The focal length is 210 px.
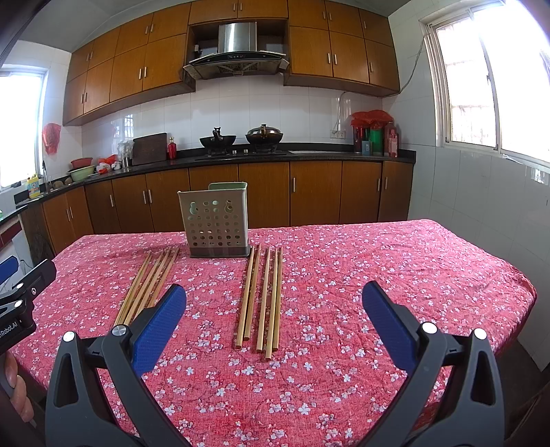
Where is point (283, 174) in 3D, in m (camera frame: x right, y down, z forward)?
(0.065, -0.356, 1.518)

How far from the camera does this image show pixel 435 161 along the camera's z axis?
129.5 cm

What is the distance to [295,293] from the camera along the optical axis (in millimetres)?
315

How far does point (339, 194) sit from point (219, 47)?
64.88 inches

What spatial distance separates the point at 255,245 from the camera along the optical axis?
470 millimetres

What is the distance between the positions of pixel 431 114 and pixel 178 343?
79.17 inches

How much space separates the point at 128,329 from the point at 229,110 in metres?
2.111

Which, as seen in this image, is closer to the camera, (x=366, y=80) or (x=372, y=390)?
(x=372, y=390)

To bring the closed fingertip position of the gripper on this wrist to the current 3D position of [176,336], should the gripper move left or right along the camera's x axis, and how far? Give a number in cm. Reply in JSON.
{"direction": "left", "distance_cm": 12.6}

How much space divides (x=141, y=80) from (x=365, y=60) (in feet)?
6.662

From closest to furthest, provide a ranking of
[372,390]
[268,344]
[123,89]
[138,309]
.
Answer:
[372,390] < [268,344] < [138,309] < [123,89]

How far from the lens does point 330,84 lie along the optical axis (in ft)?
5.396

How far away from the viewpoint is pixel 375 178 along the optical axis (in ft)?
5.191

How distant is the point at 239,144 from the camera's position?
6.277 feet

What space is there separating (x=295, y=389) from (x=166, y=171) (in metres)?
1.603

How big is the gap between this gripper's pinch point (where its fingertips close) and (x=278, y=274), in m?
0.236

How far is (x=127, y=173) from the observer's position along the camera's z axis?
4.534 ft

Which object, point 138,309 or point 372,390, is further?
point 138,309

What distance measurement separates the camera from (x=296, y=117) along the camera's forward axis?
1892mm

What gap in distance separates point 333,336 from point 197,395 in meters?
0.172

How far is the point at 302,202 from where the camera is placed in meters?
1.607

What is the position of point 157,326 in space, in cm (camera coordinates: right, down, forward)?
(-5.2, 4.6, 7.6)

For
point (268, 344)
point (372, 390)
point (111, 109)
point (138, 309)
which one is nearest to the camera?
point (372, 390)

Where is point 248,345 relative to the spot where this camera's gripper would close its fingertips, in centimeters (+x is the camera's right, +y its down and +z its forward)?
(-3.2, 10.7, 9.2)

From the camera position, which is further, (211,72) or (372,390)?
(211,72)

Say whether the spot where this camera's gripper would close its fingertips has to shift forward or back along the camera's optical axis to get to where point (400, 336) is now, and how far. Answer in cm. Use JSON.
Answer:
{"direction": "back", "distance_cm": 6.6}

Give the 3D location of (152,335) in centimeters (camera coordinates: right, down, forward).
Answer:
(-5.1, 4.7, 7.0)
